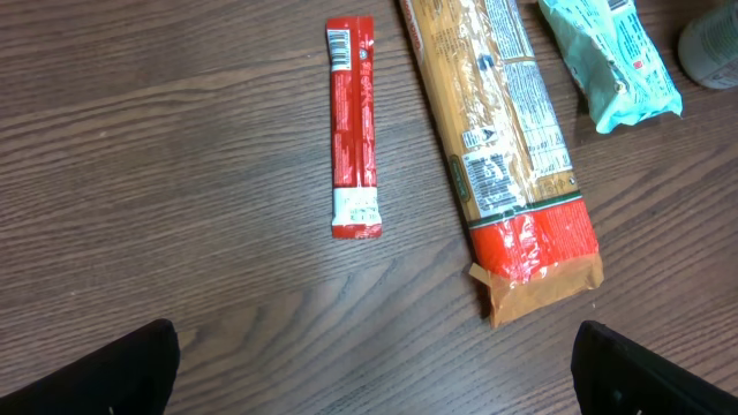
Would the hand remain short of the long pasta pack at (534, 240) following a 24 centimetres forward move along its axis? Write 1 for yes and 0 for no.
0
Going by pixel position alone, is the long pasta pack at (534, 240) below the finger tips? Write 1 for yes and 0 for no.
0.
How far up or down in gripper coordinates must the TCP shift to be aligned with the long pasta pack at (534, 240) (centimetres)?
The gripper should go 5 centimetres down.
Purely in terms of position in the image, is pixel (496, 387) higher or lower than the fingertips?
Pixel (496, 387) is lower in the image.
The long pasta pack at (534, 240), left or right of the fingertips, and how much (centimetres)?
Probably 11 centimetres right.
